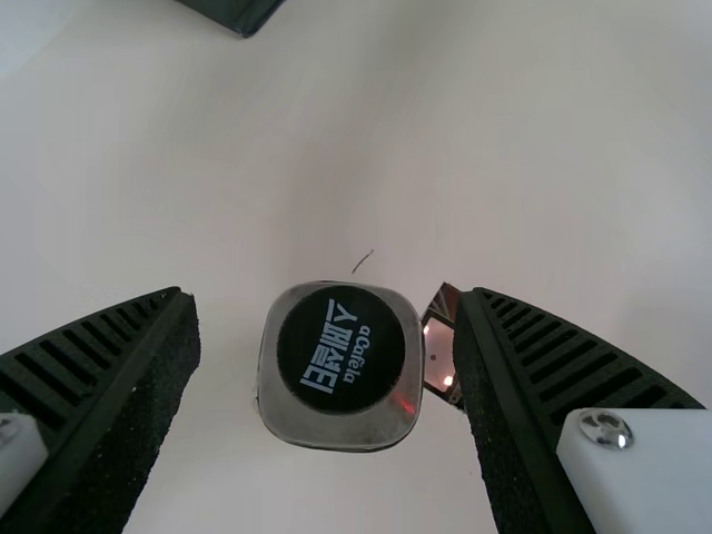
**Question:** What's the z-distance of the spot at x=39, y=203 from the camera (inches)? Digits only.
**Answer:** 12.2

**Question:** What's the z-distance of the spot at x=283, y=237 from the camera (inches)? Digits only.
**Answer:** 12.2

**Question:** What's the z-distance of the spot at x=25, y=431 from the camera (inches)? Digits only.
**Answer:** 2.5

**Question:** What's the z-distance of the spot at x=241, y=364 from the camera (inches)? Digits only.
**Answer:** 11.2

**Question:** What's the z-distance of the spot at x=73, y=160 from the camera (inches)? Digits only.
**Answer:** 12.6

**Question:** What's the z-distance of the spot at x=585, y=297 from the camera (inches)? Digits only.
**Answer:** 12.0

